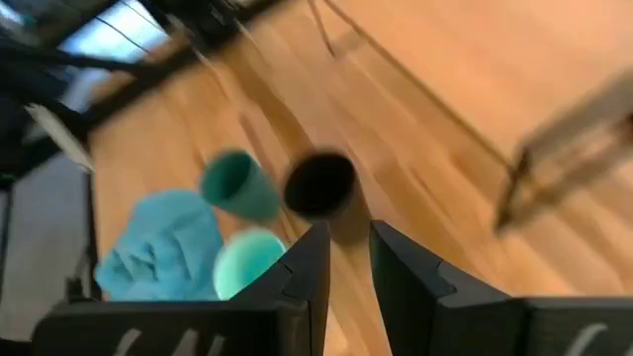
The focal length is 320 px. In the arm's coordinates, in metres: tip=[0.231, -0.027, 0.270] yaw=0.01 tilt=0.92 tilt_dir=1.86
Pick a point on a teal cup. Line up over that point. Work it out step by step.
Teal cup: pixel (253, 250)
Going straight down, the gripper lands at: (421, 321)
Error right in the picture ≈ -0.172 m
Error up in the picture ≈ 0.073 m
Picture right, in the arm's axes = (cos(yaw), sin(yaw)) = (cos(0.01), sin(0.01)) = (1.000, 0.010)
Picture up, in the arm's axes = (-sin(yaw), cos(yaw)) = (-0.010, 1.000)
Move = error right × picture right + error up × picture up = -0.172 × (1.000, 0.010) + 0.073 × (-0.010, 1.000) = (-0.173, 0.071) m
Goal = tip + move = (0.231, -0.027) + (-0.173, 0.071) = (0.058, 0.044) m
Length of the move = √((-0.173)² + 0.071²) = 0.187 m
Lined up already (within 0.02 m)? 0.187 ≥ 0.02, so no
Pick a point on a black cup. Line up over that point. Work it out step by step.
Black cup: pixel (323, 198)
Going straight down, the gripper lands at: (421, 321)
Error right in the picture ≈ -0.082 m
Error up in the picture ≈ 0.120 m
Picture right, in the arm's axes = (cos(yaw), sin(yaw)) = (cos(0.01), sin(0.01)) = (1.000, 0.010)
Picture up, in the arm's axes = (-sin(yaw), cos(yaw)) = (-0.010, 1.000)
Move = error right × picture right + error up × picture up = -0.082 × (1.000, 0.010) + 0.120 × (-0.010, 1.000) = (-0.083, 0.119) m
Goal = tip + move = (0.231, -0.027) + (-0.083, 0.119) = (0.148, 0.092) m
Length of the move = √((-0.083)² + 0.119²) = 0.145 m
Lined up already (within 0.02 m)? 0.145 ≥ 0.02, so no
